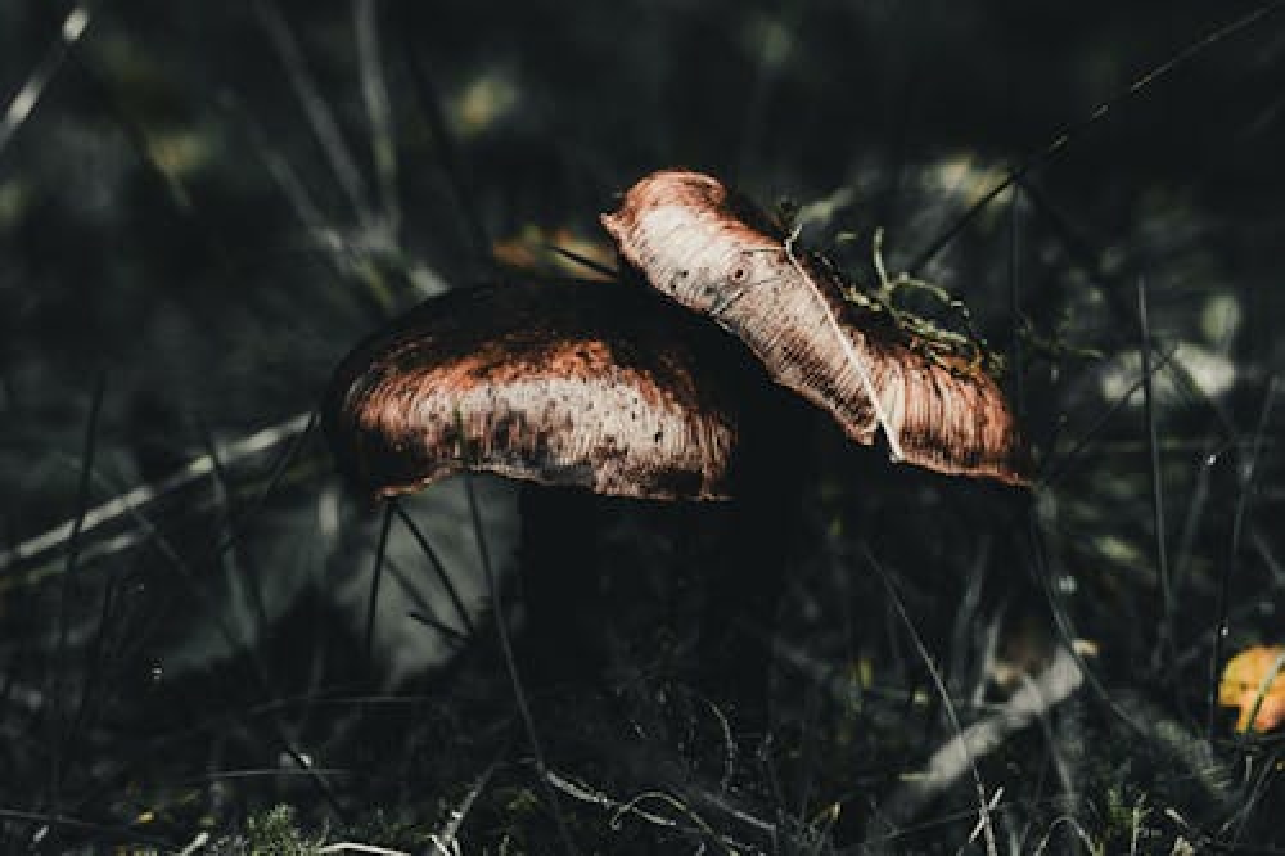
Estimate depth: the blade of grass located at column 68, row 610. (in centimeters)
35.8 cm.
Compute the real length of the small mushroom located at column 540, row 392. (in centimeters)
8.2 cm.
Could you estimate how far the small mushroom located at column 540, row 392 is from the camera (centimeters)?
34.4 cm.
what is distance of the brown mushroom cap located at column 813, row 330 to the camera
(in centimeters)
34.1 cm.
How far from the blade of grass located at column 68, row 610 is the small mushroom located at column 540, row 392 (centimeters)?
10.5 cm.
